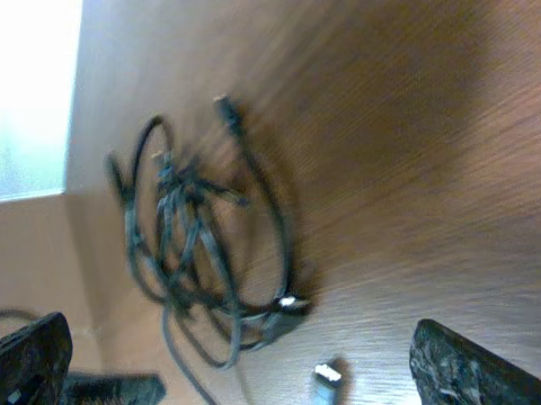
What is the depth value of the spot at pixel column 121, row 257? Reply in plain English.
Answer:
The spot at pixel column 121, row 257 appears at a camera distance of 57.3 centimetres.
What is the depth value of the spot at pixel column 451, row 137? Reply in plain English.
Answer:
The spot at pixel column 451, row 137 appears at a camera distance of 13.6 centimetres.
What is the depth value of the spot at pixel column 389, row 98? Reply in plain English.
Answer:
The spot at pixel column 389, row 98 appears at a camera distance of 15.4 centimetres.
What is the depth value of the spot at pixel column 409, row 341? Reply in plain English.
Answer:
The spot at pixel column 409, row 341 appears at a camera distance of 16.3 centimetres.
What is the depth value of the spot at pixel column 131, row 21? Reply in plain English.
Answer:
The spot at pixel column 131, row 21 appears at a camera distance of 38.8 centimetres.
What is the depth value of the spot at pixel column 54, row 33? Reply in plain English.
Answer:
The spot at pixel column 54, row 33 appears at a camera distance of 57.3 centimetres.
